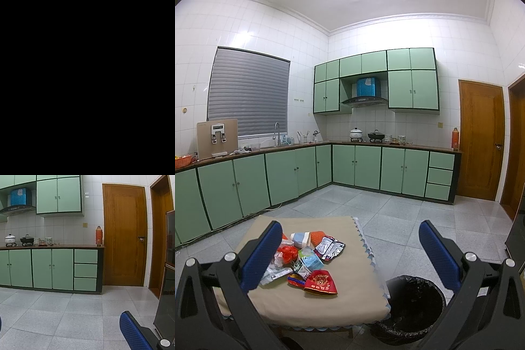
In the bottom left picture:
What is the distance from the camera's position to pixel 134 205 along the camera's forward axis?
8.680 ft

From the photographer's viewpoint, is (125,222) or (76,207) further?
(125,222)

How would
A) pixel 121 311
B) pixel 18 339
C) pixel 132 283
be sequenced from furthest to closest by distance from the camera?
1. pixel 132 283
2. pixel 121 311
3. pixel 18 339

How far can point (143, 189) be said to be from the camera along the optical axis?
2.578m

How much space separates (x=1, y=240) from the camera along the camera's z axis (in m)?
2.834

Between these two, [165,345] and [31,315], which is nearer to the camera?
[165,345]

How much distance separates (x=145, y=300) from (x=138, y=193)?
199.9 cm

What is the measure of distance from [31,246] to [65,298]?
3.506 feet

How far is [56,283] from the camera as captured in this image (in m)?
2.395

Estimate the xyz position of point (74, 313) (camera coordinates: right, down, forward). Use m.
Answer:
(-0.149, 0.639, 1.752)

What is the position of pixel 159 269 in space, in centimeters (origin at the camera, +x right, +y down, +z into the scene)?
(144.3, 12.6, 266.5)

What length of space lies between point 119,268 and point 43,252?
4.795ft

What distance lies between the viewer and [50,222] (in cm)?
275.4

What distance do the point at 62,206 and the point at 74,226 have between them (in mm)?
553

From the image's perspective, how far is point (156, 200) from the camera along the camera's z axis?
2.457m

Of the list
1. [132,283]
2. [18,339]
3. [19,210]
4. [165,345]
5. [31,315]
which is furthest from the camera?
[132,283]

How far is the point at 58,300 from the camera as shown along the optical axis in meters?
2.126

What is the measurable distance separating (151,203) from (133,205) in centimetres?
37.9

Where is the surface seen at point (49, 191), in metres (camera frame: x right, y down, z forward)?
(-0.597, -1.218, 2.234)

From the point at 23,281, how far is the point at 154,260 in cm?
250.2

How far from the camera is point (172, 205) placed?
173.2 centimetres

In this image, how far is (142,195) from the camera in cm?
260.3

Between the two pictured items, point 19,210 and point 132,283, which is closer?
point 19,210
